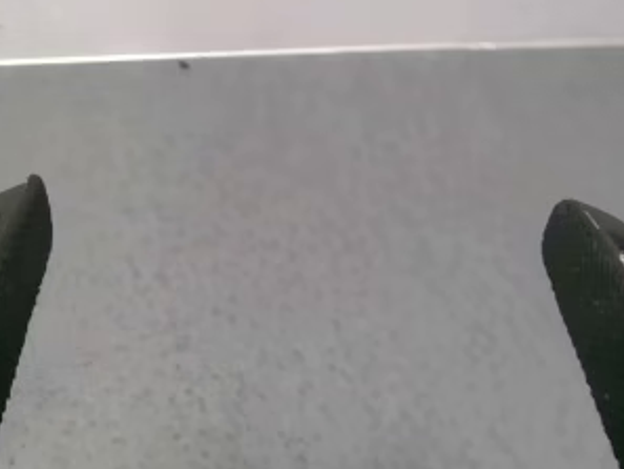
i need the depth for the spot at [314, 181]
It's roughly 57.2 cm from the lens.

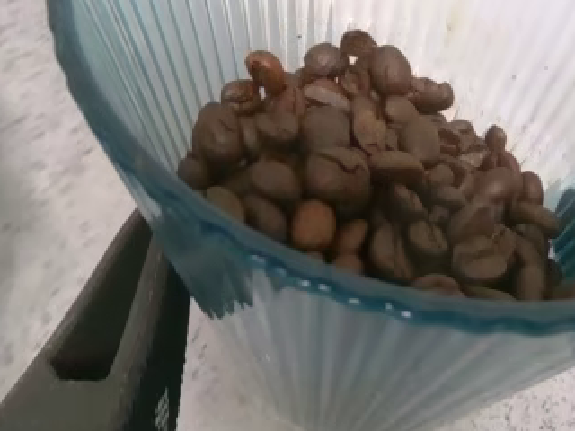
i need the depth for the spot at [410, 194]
It's roughly 10.9 cm from the lens.

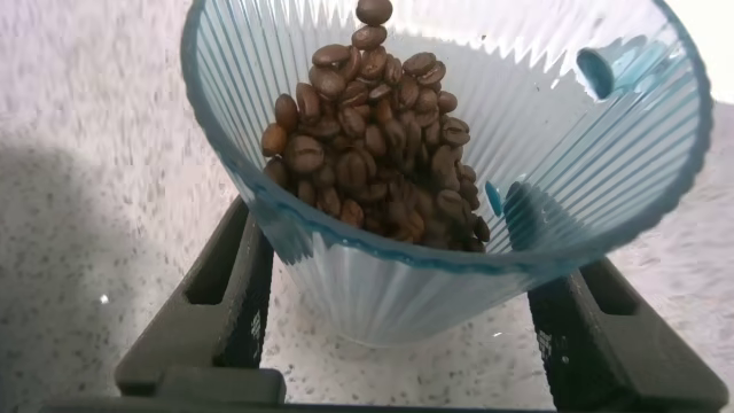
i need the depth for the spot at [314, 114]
It's roughly 11.0 cm from the lens.

